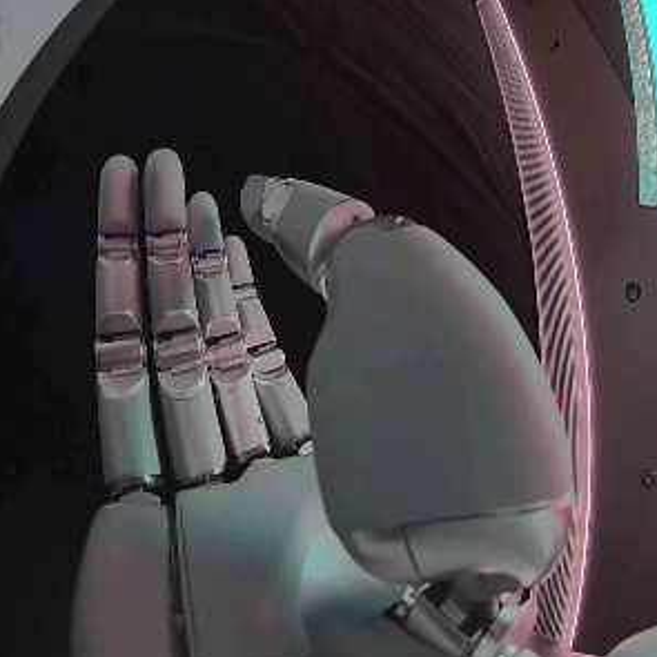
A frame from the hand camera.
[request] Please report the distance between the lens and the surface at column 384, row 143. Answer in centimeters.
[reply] The depth is 80.1 centimeters.
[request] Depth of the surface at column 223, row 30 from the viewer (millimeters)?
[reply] Somewhere near 583 millimeters.
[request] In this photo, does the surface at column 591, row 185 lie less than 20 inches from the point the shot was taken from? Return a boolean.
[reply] False
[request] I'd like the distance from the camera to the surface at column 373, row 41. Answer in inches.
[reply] Estimated at 34.1 inches.
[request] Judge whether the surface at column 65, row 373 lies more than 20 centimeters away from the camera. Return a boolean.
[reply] True
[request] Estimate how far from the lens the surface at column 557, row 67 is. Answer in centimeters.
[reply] 113.3 centimeters from the camera.
